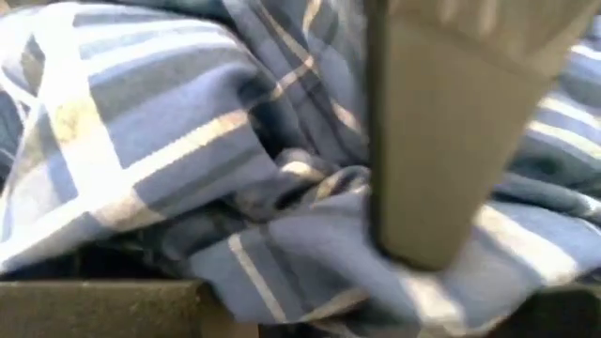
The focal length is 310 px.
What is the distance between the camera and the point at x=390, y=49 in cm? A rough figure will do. The camera is 6 cm from the point at x=390, y=49.
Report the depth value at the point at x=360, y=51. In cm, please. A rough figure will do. That's 7 cm.
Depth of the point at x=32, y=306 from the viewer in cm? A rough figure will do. Estimated at 4 cm.
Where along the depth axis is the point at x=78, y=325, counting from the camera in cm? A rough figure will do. The depth is 4 cm.
